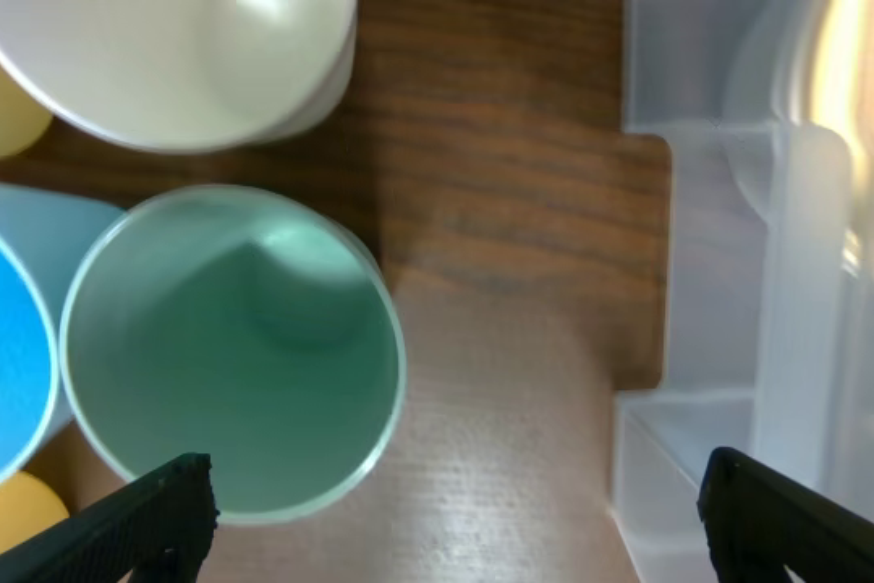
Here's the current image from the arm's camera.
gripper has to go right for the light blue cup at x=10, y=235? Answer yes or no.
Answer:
No
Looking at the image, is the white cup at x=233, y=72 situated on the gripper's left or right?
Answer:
Left
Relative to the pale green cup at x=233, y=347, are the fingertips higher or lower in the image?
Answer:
Lower
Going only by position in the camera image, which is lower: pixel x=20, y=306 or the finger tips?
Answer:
The finger tips
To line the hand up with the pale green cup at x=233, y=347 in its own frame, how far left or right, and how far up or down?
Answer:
Left by 71 millimetres, down by 22 millimetres
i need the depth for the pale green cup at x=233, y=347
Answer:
176 millimetres
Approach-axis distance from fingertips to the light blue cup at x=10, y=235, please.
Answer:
32 millimetres
